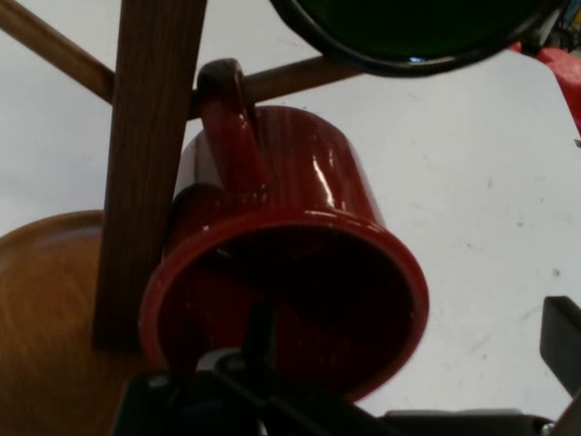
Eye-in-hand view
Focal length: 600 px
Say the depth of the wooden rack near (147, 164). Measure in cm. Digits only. 20.0
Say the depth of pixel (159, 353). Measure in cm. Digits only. 21.2
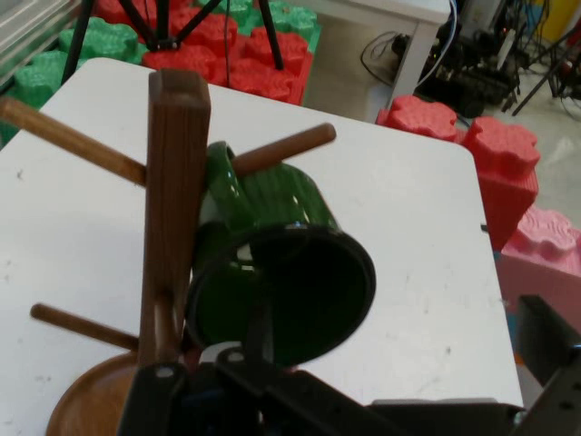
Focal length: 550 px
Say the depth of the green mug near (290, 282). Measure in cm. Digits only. 32.3
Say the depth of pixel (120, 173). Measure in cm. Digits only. 22.7
